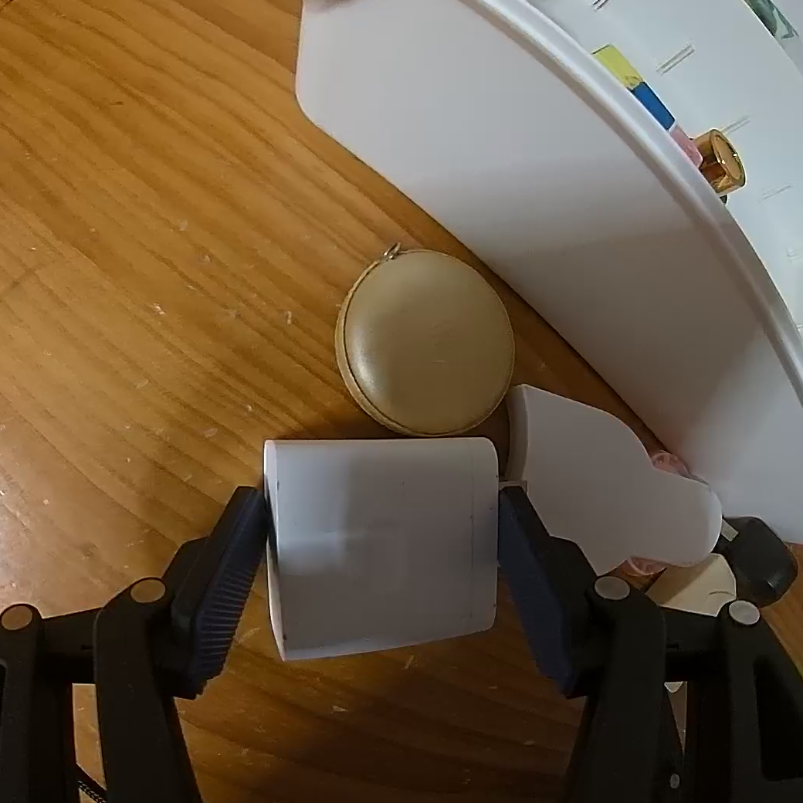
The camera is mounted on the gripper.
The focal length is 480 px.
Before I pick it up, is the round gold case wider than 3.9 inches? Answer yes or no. no
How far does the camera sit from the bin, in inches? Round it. It's about 4 inches away.
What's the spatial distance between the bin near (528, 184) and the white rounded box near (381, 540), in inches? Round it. roughly 4 inches
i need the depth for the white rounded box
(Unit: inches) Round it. The white rounded box sits about 4 inches away.
